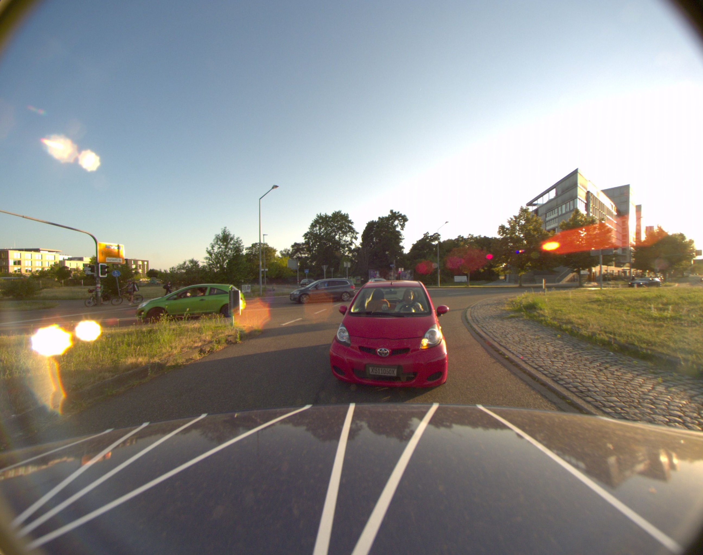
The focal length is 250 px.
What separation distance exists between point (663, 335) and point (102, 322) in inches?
731

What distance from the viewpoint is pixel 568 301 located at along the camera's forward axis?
11.7 meters

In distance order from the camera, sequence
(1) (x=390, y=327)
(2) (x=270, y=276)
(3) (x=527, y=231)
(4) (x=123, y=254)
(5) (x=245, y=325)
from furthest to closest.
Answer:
(2) (x=270, y=276)
(3) (x=527, y=231)
(4) (x=123, y=254)
(5) (x=245, y=325)
(1) (x=390, y=327)

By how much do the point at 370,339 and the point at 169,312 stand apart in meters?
9.71

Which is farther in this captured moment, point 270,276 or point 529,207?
point 270,276

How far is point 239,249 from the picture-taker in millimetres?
29329

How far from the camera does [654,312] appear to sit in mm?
8165

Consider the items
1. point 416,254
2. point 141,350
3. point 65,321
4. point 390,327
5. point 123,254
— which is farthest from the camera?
point 416,254

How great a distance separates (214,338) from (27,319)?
47.2 feet

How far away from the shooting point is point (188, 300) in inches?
396

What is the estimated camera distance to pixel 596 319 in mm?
7143

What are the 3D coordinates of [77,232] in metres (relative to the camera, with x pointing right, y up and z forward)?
(-18.56, 3.24, 16.62)

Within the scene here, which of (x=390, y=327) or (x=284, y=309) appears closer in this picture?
(x=390, y=327)

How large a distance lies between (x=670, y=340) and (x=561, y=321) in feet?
7.25

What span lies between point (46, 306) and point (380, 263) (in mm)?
43788

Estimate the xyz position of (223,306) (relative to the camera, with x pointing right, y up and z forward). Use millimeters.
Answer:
(-5413, -1101, 10286)

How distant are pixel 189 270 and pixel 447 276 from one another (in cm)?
5724

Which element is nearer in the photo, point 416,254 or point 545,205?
point 416,254

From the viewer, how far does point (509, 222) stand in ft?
141

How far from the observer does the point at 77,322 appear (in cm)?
1121

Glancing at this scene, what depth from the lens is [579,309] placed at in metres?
9.15

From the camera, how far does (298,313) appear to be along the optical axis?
12.1 m

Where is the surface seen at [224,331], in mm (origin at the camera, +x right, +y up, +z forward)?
(-3696, -1466, 7139)
